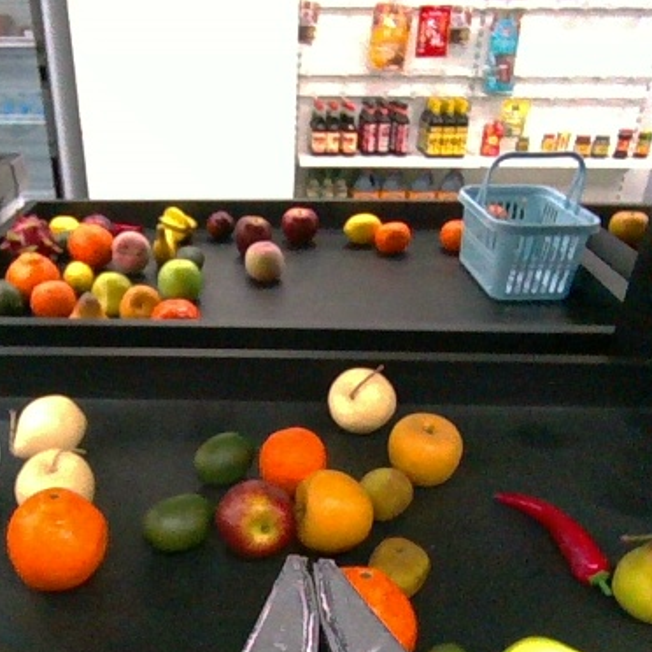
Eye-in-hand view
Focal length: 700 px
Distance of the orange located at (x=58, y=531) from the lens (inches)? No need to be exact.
I'd say 25 inches.
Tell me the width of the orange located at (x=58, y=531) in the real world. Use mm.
Around 93 millimeters, I'd say.
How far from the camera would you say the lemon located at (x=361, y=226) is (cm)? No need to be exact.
It's roughly 159 centimeters from the lens.
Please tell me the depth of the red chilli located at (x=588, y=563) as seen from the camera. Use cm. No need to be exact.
The red chilli located at (x=588, y=563) sits about 68 centimeters away.
